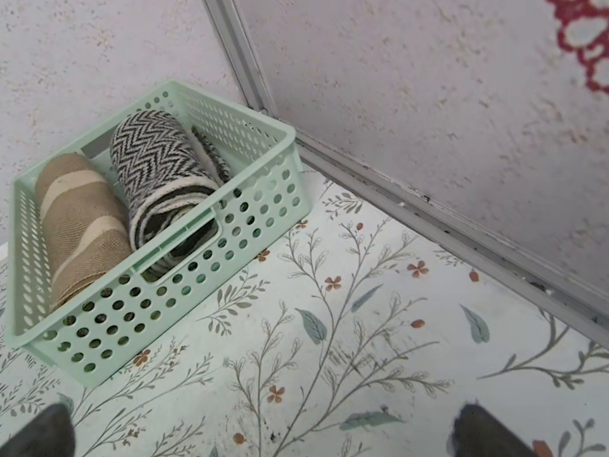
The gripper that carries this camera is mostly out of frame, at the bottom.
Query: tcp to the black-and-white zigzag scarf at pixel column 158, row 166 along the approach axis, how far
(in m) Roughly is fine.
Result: Around 0.30m forward.
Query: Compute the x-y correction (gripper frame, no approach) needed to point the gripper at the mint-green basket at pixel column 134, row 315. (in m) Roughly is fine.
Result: The sideways and vertical offset from the gripper's axis to the mint-green basket at pixel column 134, row 315 is 0.10m left and 0.12m down.
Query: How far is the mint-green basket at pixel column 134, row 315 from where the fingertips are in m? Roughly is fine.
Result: My estimate: 0.24m.
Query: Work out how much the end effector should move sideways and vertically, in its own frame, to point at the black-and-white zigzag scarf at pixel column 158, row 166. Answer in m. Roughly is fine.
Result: The in-plane displacement from the gripper axis to the black-and-white zigzag scarf at pixel column 158, row 166 amounts to 0.11m left and 0.05m down.
